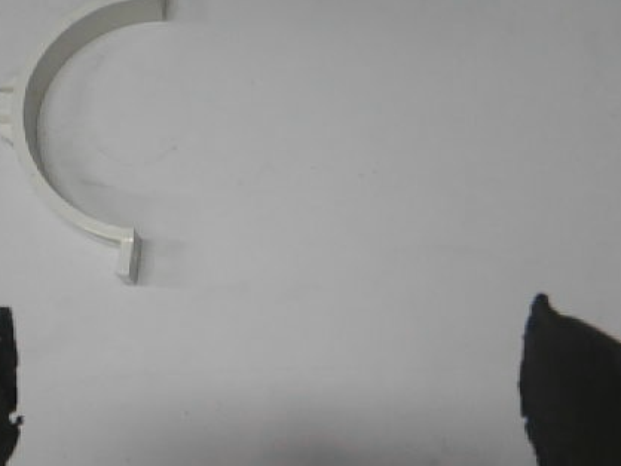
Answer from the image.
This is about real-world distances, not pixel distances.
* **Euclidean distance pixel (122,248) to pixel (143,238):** 1.8 cm.
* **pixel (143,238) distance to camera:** 32.6 cm.
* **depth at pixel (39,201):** 32.7 cm.
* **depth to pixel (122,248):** 30.9 cm.
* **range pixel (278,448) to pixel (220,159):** 13.1 cm.
